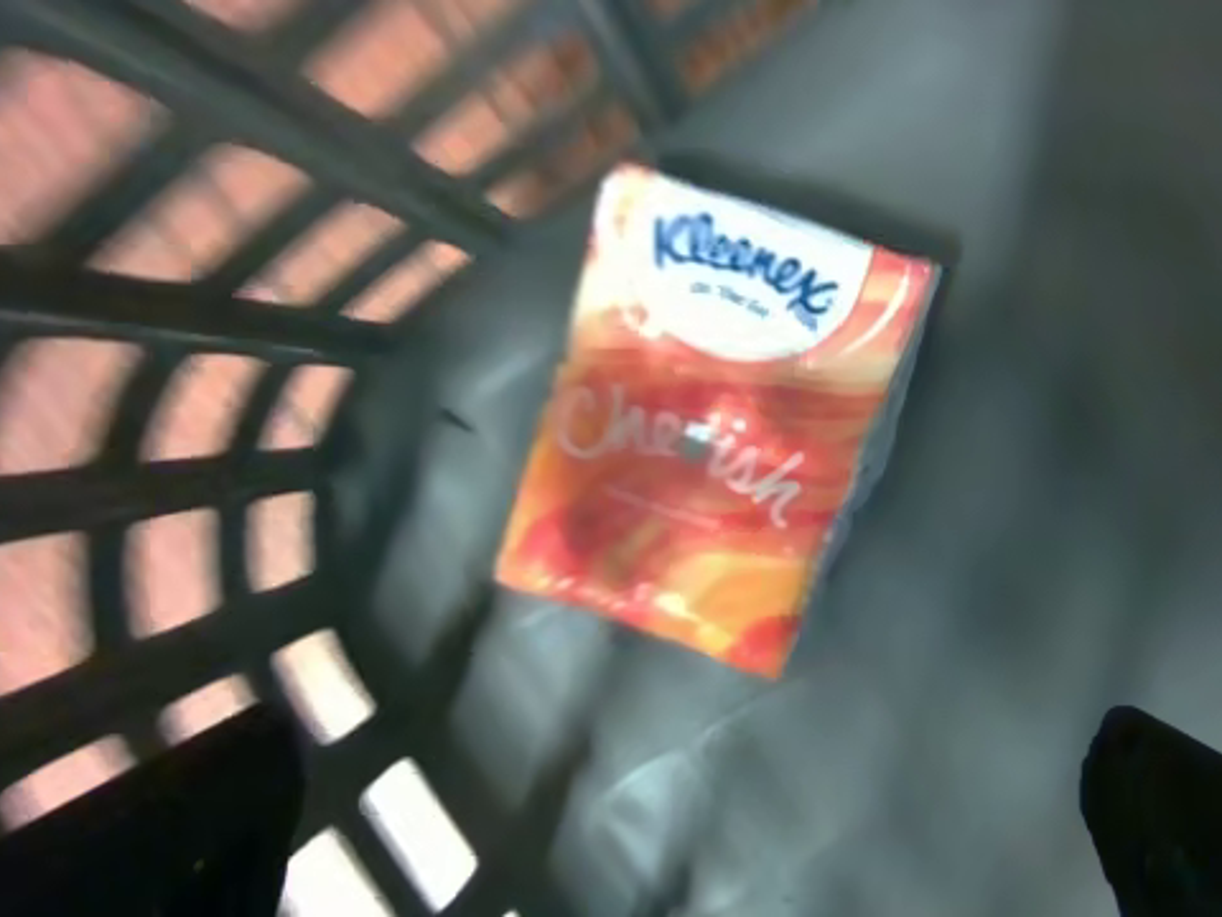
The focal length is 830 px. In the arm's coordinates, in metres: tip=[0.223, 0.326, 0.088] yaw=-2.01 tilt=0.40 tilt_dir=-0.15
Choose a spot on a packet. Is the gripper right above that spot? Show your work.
Packet: pixel (716, 431)
Spot straight below the gripper: (711, 644)
Gap right in the image ≈ 0.001 m
Gap up in the image ≈ 0.036 m
Image right, in the arm's axes = (cos(yaw), sin(yaw)) = (cos(-2.01), sin(-2.01)) = (-0.425, -0.905)
Image up, in the arm's axes = (-sin(yaw), cos(yaw)) = (0.905, -0.425)
Move = gap right * image right + gap up * image up = 0.001 * (-0.425, -0.905) + 0.036 * (0.905, -0.425) = (0.032, -0.016) m
Target = tip + move = (0.223, 0.326) + (0.032, -0.016) = (0.255, 0.310) m
Length of the move = sqrt(0.032^2 + (-0.016)^2) = 0.036 m
Lined up (within 0.02 m)? 0.036 >= 0.02, so no
